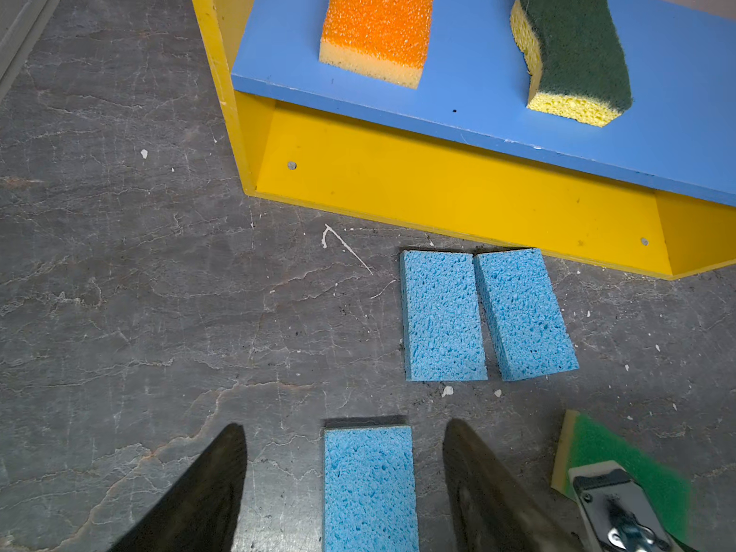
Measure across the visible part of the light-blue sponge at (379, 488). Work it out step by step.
Real size ≈ 7.4 cm
Edges: (324, 491), (414, 487)
Apparent size = √((414 − 324)² + (491 − 487)²) = 90 px
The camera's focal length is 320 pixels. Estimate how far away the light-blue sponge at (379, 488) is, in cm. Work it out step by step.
Depth = focal length × real size / apparent size = 320 × 7.4 / 90 = 26.3 cm
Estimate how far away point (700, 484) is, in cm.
31.2
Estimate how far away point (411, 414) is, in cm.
29.1
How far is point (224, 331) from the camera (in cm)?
28.9
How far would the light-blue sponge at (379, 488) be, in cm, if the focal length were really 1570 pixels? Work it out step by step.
Depth = focal length × real size / apparent size = 1570 × 7.4 / 90 = 129.1 cm
